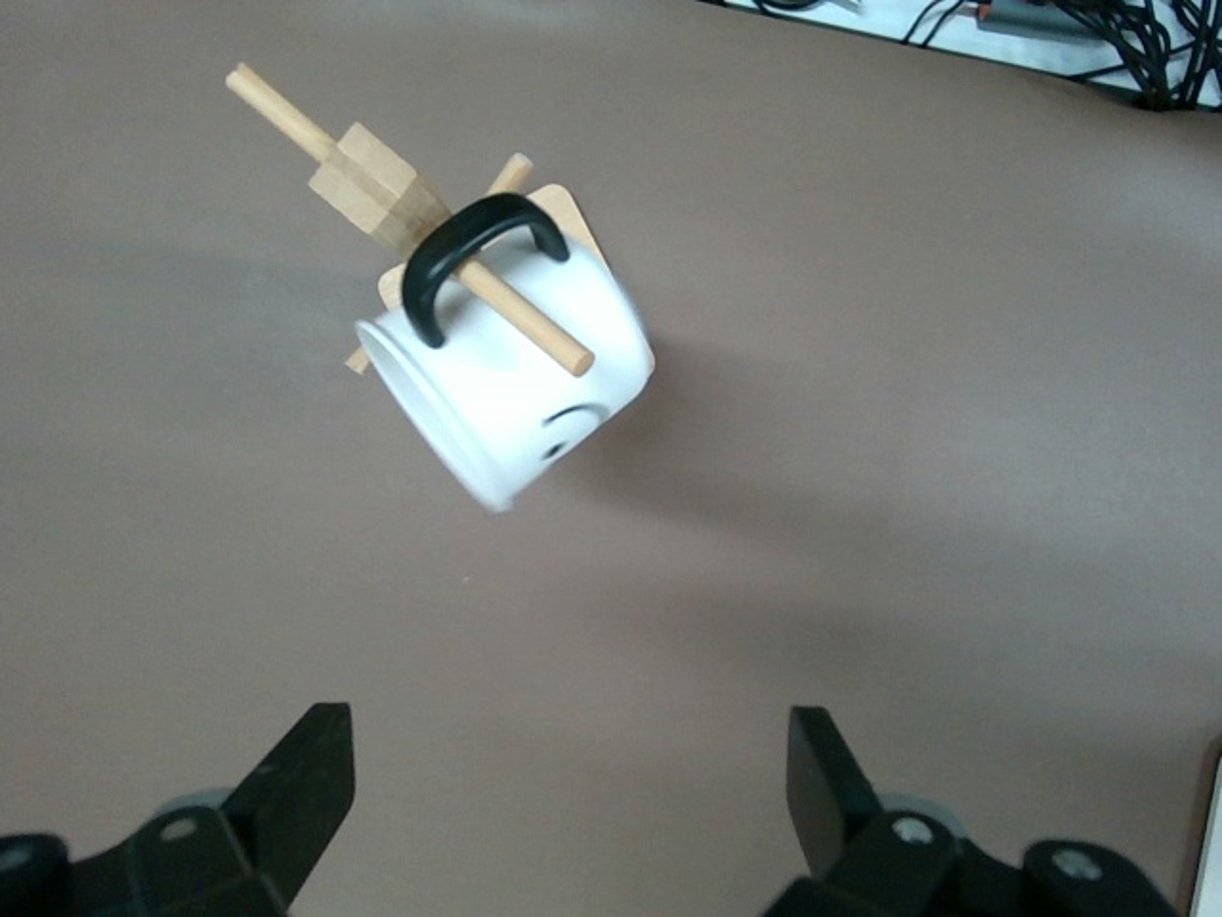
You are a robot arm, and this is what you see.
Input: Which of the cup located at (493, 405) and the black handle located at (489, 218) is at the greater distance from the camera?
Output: The cup sits farther back.
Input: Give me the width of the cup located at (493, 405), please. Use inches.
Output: It's about 3.8 in across.
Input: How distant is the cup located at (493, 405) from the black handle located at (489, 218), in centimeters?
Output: About 7.1 cm.
